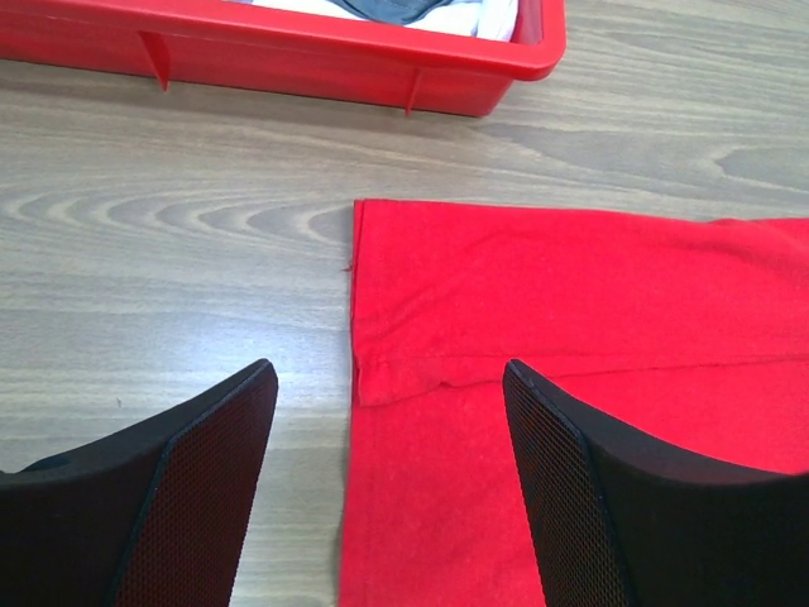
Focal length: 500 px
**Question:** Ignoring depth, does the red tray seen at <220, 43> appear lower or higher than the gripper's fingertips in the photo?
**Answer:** Higher

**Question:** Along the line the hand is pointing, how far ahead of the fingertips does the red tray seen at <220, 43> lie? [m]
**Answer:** 0.193 metres

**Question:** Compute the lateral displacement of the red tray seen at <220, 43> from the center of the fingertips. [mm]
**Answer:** Left 93 millimetres

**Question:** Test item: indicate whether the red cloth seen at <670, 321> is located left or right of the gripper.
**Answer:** Right

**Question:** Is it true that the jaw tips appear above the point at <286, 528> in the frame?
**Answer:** Yes

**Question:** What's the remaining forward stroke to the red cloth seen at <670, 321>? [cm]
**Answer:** 12.2 centimetres

